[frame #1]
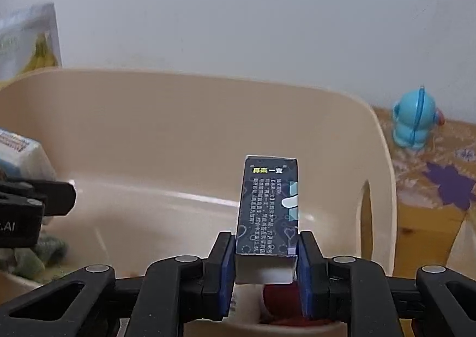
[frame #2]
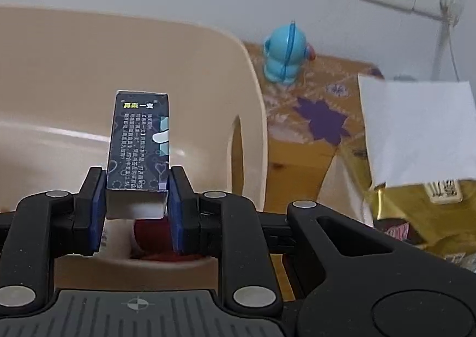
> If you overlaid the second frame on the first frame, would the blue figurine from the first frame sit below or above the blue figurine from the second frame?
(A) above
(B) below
B
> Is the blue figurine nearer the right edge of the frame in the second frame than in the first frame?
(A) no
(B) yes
A
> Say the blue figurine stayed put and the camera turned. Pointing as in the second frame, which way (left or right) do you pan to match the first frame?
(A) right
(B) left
B
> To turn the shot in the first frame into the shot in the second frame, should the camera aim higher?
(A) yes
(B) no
B
